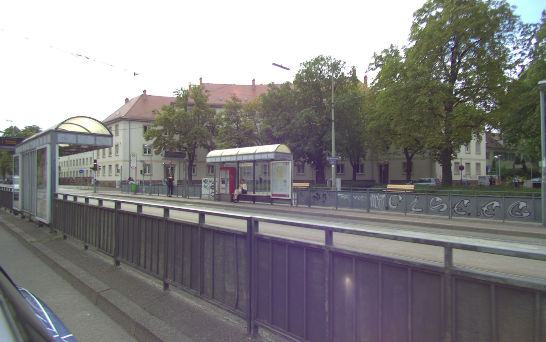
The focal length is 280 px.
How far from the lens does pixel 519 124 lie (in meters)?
15.9

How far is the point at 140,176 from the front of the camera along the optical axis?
4375cm

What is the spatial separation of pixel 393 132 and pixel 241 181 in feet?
51.3

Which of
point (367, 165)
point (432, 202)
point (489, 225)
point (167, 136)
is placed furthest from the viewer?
point (167, 136)

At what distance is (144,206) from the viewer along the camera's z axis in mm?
15345

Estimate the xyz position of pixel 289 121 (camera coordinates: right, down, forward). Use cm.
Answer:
(214, -486, 2952)

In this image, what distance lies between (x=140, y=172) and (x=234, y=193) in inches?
1313

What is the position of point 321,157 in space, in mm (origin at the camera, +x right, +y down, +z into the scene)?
(5731, -1328, 30909)

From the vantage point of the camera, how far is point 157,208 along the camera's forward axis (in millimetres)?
14108

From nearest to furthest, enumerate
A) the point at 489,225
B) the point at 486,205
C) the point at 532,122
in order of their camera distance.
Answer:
the point at 489,225
the point at 486,205
the point at 532,122

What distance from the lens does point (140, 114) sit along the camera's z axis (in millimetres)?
44984

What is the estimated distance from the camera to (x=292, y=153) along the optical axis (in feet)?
46.4

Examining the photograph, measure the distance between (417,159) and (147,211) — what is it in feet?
120

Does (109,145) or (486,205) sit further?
(486,205)

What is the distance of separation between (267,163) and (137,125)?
3554 centimetres

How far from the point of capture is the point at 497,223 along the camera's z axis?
8285 millimetres

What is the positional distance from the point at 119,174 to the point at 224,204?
115ft

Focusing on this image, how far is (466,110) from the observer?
18.5 m

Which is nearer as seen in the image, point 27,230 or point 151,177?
point 27,230

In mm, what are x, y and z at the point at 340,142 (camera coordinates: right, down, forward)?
(6229, -2284, 24657)

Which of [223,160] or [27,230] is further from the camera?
[223,160]

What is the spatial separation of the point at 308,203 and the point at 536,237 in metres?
8.04

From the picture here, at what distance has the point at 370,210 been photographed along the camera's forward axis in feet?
37.7
